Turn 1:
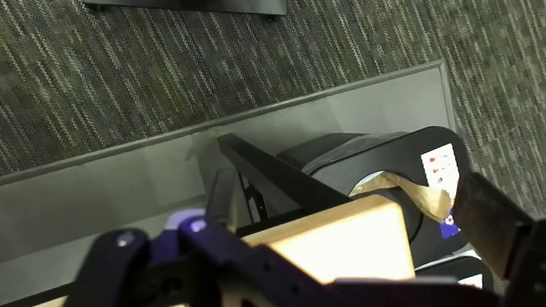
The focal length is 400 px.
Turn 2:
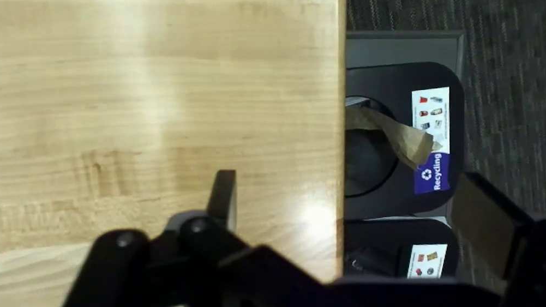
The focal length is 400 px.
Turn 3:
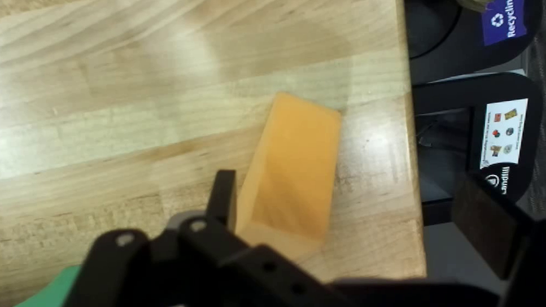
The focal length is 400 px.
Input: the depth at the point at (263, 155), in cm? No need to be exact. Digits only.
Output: 20
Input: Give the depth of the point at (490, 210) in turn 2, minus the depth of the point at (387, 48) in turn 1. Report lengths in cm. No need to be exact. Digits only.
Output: -127
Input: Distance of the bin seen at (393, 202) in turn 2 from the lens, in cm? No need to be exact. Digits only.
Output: 81
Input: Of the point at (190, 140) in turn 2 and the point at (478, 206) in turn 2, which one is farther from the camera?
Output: point at (190, 140) in turn 2
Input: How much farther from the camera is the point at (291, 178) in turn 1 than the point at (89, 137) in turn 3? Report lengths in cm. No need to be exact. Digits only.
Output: 34
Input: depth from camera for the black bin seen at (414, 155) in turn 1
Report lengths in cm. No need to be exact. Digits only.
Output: 88
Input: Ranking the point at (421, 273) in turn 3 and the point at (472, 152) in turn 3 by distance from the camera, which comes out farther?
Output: point at (472, 152) in turn 3
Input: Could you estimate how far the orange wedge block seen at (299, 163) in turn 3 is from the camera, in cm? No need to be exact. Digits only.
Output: 20
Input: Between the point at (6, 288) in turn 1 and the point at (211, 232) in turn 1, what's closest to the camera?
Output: point at (211, 232) in turn 1
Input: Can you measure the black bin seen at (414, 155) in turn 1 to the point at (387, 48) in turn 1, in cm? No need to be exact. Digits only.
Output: 65
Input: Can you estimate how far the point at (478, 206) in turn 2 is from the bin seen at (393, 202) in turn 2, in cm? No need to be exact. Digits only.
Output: 69
